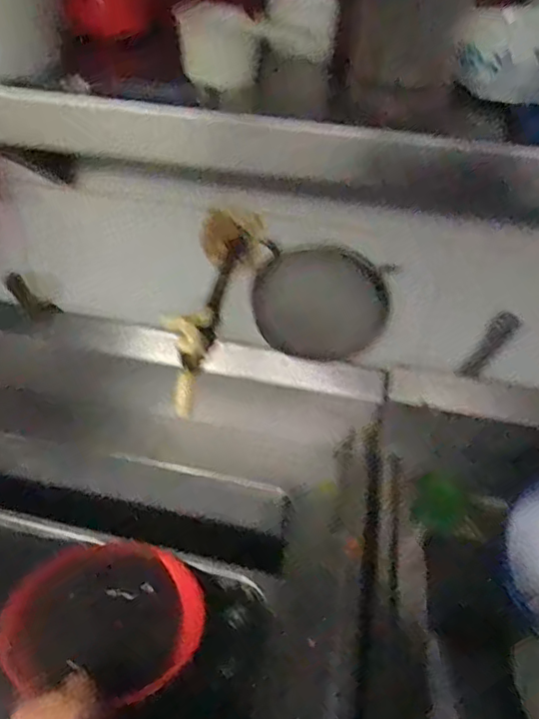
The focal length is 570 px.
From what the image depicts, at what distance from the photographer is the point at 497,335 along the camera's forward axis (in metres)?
0.789

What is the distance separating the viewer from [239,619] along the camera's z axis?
0.709 meters

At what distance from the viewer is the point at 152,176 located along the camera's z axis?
0.753 meters

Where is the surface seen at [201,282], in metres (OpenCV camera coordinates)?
(-0.097, -0.110, 0.815)

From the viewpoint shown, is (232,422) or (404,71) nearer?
(404,71)

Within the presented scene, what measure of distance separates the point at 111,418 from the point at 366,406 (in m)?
0.396

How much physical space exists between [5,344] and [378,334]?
56.6cm

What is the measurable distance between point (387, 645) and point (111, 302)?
604 mm

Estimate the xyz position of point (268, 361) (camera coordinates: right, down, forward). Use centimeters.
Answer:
(-0.2, 0.4, 85.9)

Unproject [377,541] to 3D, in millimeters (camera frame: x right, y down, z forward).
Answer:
(146, 245, 773)

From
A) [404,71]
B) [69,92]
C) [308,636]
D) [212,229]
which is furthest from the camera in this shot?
[212,229]

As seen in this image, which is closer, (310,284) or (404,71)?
(404,71)

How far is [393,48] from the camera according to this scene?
0.444m

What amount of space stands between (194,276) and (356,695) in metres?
0.568

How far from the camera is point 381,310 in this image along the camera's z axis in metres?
0.788

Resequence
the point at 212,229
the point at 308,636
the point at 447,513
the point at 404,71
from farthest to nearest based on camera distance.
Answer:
the point at 447,513 → the point at 212,229 → the point at 308,636 → the point at 404,71

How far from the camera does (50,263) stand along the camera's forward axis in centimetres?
84.2

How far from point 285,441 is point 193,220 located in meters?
0.357

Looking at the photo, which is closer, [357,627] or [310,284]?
[357,627]

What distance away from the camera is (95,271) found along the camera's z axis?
845 millimetres

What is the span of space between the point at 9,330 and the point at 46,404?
0.128 metres

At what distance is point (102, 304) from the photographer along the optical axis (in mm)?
867

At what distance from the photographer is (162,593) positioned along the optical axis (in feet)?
2.322
